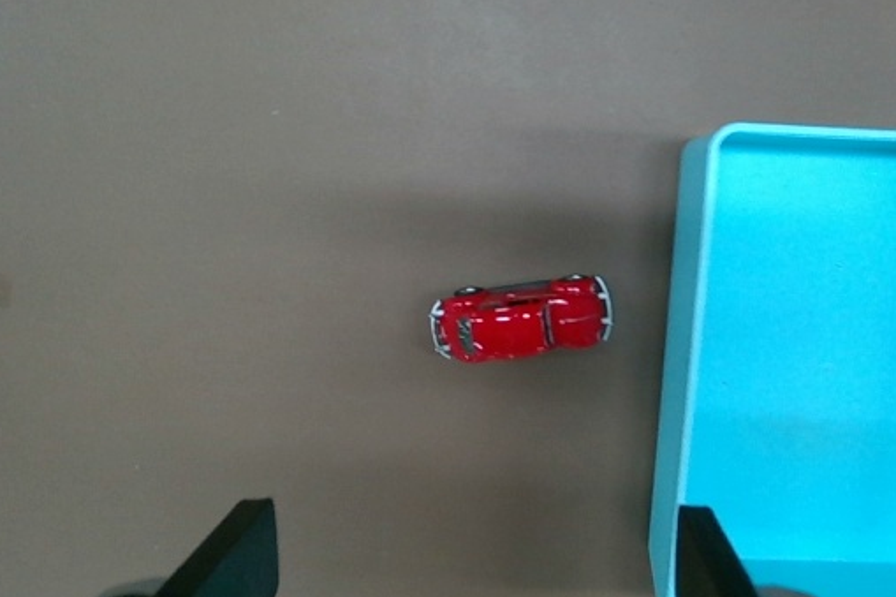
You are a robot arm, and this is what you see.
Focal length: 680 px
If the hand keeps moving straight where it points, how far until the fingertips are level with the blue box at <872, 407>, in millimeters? approx. 296 millimeters
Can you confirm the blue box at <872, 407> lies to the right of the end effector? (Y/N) Y
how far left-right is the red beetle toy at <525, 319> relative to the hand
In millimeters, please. 12 millimeters right
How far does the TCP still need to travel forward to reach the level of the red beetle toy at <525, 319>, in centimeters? approx. 26 centimeters
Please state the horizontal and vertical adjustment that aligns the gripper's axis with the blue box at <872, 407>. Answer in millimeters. 252 millimeters right, 68 millimeters down
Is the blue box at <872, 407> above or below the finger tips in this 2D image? above
